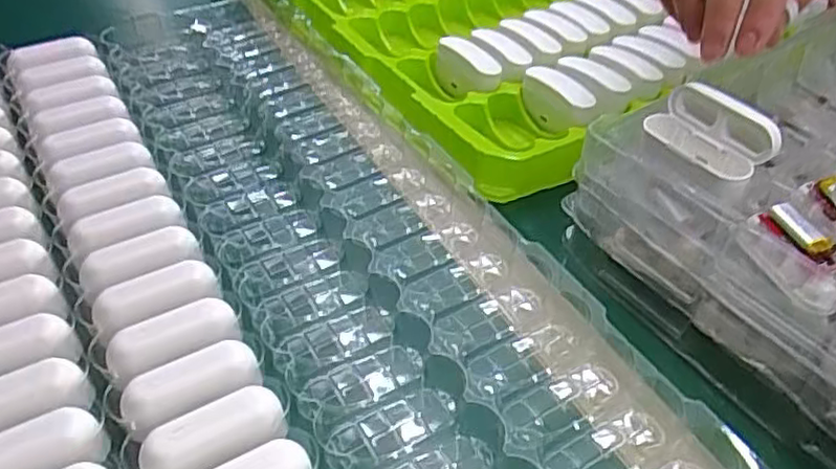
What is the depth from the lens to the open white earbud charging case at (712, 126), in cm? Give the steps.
Opposite edges: (669, 95), (775, 157)
Physical span across the view ≈ 6.6 cm
Span in the image = √((775 - 669)² + (157 - 95)²) = 123 px
Focal length ≈ 700 px
Depth = focal length · physical span / span in the image = 700 · 6.6 / 123 = 37.6 cm
